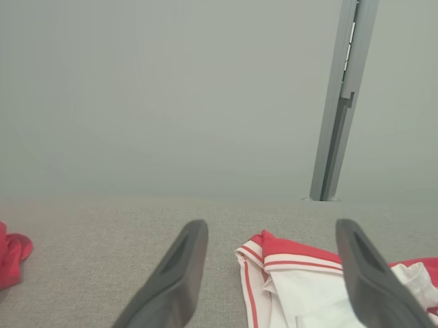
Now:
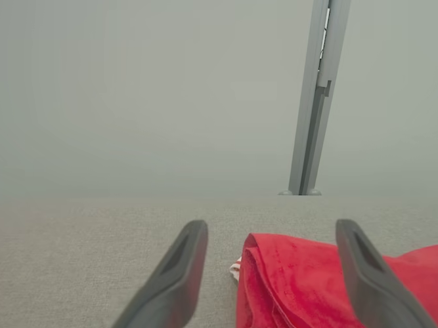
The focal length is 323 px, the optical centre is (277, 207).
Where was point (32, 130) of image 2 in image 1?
[74, 133]
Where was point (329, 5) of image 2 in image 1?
[355, 20]
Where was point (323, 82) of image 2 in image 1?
[346, 94]
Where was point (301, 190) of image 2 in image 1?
[321, 196]
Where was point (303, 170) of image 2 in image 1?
[325, 178]
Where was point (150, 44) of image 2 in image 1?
[185, 56]
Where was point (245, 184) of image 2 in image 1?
[269, 189]
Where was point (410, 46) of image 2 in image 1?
[432, 60]
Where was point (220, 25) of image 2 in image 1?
[251, 38]
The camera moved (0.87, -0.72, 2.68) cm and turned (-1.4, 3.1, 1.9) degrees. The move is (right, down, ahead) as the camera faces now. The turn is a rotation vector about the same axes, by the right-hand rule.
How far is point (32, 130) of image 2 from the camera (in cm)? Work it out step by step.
Same point in image 1: (74, 133)
Lens distortion: too large to triangulate
Estimated depth ≈ 60.0 cm
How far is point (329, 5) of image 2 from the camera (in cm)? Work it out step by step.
Same point in image 1: (355, 20)
Lens distortion: small
With the camera's turn undone = (355, 20) rotated by (1.4, -3.1, -1.9) degrees = (331, 9)
Disparity in y = 9 − 5 = 4 px, too small to triangulate
Estimated depth ≈ 62.0 cm
